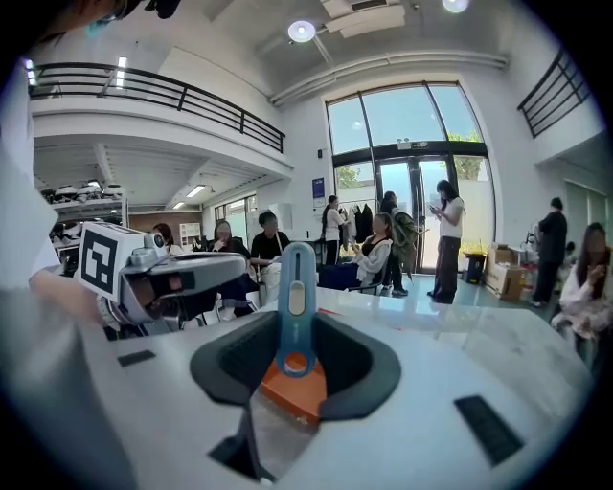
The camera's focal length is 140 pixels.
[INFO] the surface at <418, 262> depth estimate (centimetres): 248.9
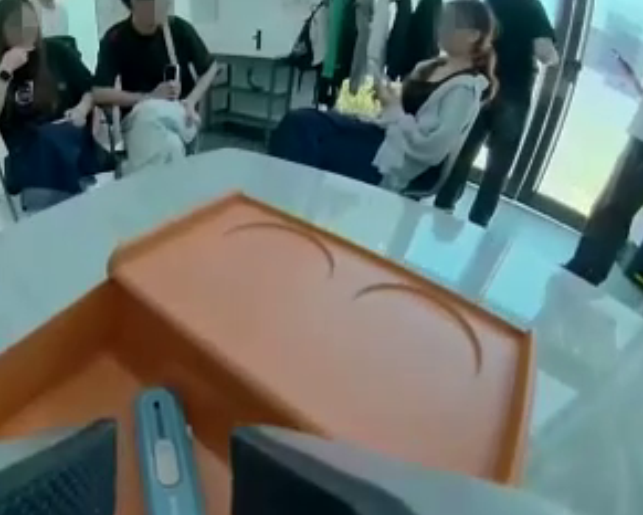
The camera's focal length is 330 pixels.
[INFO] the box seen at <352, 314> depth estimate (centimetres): 19.5
